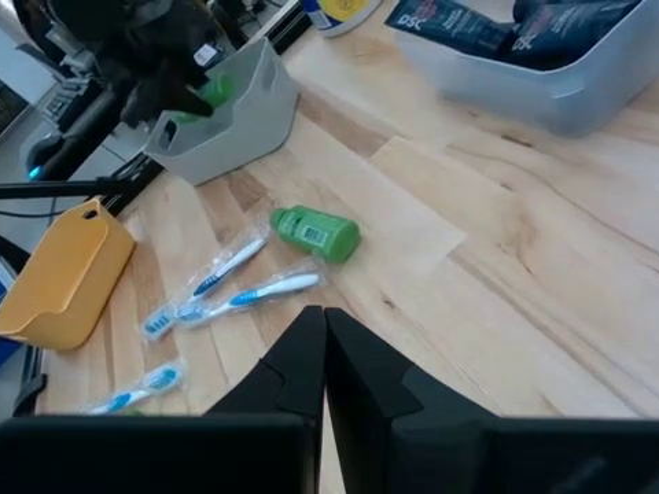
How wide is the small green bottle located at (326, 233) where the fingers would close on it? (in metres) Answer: The width of the small green bottle located at (326, 233) is 0.037 metres.
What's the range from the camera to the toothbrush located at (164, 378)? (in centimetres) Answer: The toothbrush located at (164, 378) has a depth from the camera of 41.0 centimetres.
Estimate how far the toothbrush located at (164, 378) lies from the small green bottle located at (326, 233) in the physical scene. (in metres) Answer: The direct distance between the small green bottle located at (326, 233) and the toothbrush located at (164, 378) works out to 0.200 metres.
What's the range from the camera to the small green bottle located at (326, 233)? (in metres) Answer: The estimated depth of the small green bottle located at (326, 233) from the camera is 0.366 metres.
